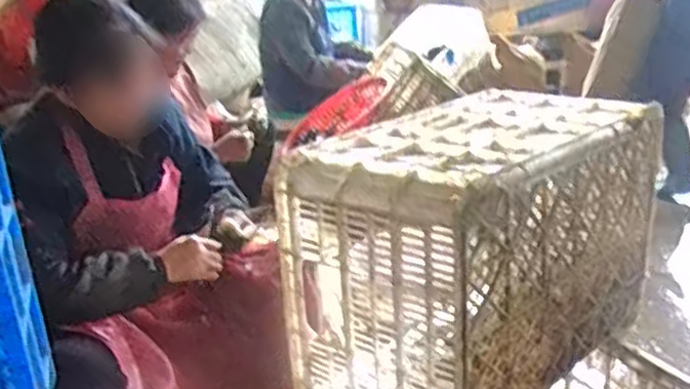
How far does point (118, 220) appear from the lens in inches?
55.27

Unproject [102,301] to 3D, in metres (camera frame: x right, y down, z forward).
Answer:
(-0.434, 0.192, 1.345)

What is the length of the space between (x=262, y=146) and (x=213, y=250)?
0.82 m

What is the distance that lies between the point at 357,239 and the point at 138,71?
1.811 feet

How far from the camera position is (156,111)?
1.45 metres

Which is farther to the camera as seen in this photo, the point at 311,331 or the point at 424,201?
the point at 311,331

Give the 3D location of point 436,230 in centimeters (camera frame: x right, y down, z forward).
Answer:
(10.9, 4.4, 90.8)

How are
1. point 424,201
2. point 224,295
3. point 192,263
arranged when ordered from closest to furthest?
1. point 424,201
2. point 192,263
3. point 224,295

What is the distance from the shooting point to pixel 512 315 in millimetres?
1008

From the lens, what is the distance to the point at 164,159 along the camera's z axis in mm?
1486

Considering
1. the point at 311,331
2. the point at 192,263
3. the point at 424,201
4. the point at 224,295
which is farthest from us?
the point at 224,295

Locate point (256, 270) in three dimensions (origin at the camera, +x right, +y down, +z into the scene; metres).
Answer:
(-0.187, 0.163, 1.598)

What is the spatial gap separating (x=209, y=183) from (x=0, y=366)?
826 mm

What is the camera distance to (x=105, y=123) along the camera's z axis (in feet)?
4.49

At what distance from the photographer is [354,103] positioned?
2493 millimetres

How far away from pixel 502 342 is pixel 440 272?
15.5cm

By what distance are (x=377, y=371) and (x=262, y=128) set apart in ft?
4.12

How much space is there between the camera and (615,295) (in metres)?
1.26

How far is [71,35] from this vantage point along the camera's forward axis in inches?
50.31

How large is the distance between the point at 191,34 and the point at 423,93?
655mm

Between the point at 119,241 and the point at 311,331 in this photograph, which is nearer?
the point at 311,331

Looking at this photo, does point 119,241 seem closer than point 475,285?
No

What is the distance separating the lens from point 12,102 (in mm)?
1997
